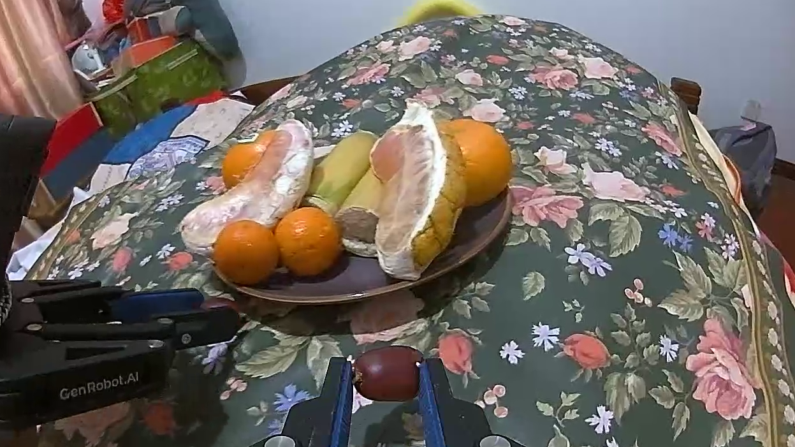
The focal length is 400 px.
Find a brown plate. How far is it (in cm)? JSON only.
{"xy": [355, 277], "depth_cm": 21.0}
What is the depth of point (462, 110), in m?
0.374
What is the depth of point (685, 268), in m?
0.188
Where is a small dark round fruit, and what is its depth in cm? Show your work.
Pixel: (384, 372)
Endpoints: (388, 346), (388, 400)
Size in the image = 400 - 346 = 54 px
Real size: about 1.8 cm
Distance from the camera = focal length * real size / size in the image = 400 * 1.8 / 54 = 13.3 cm
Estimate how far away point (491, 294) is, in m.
0.191
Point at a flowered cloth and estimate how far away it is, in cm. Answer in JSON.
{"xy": [628, 326], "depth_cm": 17.0}
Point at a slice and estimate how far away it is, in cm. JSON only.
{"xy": [273, 185], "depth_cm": 21.4}
